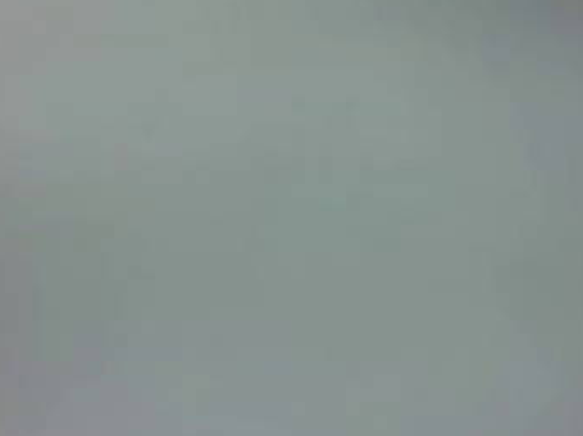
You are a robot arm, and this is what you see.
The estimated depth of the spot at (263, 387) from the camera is 21.5 centimeters.
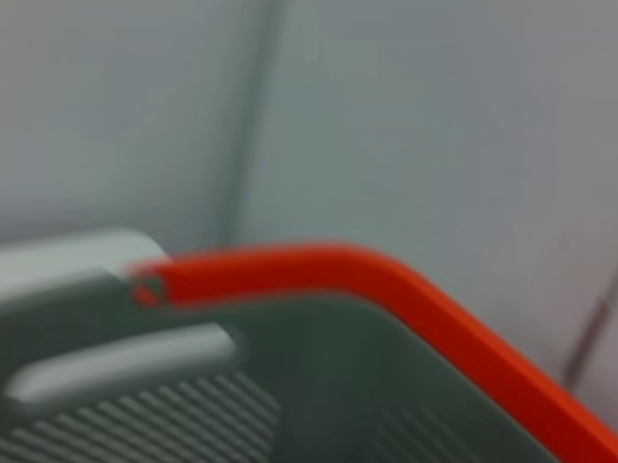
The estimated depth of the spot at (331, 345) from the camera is 44.6 centimeters.
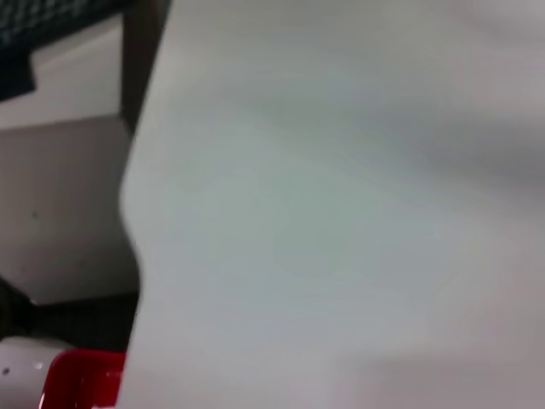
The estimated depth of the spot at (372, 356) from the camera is 22.5 centimeters.
